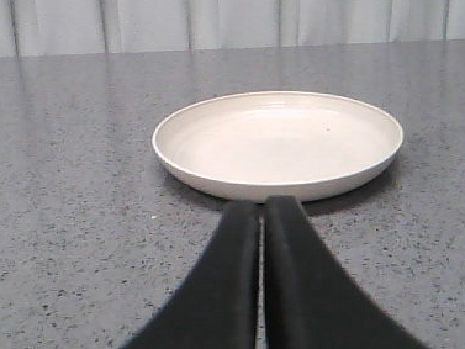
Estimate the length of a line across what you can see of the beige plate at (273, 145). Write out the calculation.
True size: about 18.7 cm
Edges: (154, 149), (401, 142)
Size in the image = sqrt((401 - 154)^2 + (149 - 142)^2) = 247 px
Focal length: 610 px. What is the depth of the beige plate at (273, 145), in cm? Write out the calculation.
Distance from the camera = focal length * true size / size in the image = 610 * 18.7 / 247 = 46.2 cm
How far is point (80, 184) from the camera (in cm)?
47.1
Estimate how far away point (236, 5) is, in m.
0.868
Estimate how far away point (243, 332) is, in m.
0.074
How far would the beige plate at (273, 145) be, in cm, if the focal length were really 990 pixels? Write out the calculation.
Distance from the camera = focal length * true size / size in the image = 990 * 18.7 / 247 = 75.0 cm
